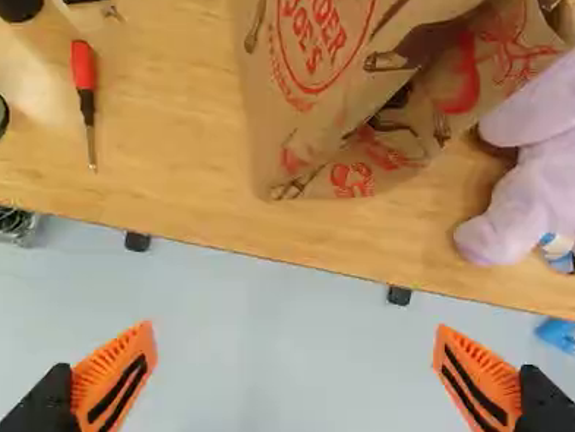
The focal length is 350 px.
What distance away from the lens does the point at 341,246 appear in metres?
0.47

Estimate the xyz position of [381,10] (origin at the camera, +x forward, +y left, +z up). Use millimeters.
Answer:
(278, -70, 151)

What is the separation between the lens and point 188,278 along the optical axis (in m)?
1.15

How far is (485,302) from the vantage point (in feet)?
1.52

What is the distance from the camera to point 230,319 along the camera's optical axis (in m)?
1.12

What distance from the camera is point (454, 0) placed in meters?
0.17

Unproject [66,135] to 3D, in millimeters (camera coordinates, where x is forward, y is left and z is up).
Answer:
(485, 294, 105)

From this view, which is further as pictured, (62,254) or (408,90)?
(62,254)

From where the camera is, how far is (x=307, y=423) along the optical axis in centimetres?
106.5

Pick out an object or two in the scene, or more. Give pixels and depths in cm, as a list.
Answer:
- bag [325,25]: 35.1 cm
- wooden table [164,112]: 49.9 cm

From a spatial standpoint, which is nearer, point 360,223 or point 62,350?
point 360,223

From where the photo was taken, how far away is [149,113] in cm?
49.7

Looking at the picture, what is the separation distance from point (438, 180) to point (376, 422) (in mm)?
937

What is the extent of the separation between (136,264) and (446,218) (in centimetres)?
98.5

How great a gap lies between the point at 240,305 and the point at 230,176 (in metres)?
0.74

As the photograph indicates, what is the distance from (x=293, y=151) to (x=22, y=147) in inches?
14.98

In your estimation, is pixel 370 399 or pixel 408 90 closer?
pixel 408 90

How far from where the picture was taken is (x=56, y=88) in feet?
1.64
